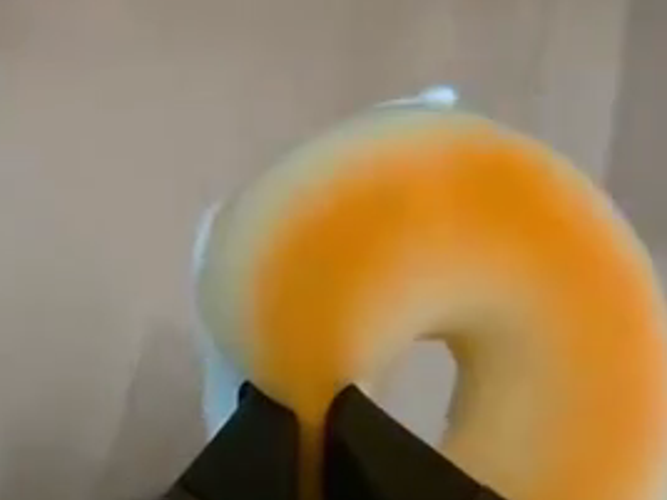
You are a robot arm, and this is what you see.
As seen in the photo, which lies farther from the camera: pixel x=352, y=225 or pixel x=48, y=498?
pixel x=48, y=498
Is the distance from the camera to pixel x=588, y=277 greater than the distance to pixel x=103, y=389? Return a boolean.
False
At what distance from the camera does pixel x=6, y=461 appear? Report lengths in centimeters.
25.6
If I'm looking through this camera, how far away is pixel x=434, y=78? Report lengths in centimeters.
37.8
Along the viewing direction, how far away is pixel x=21, y=299? Report lengths in centimeters.
27.2
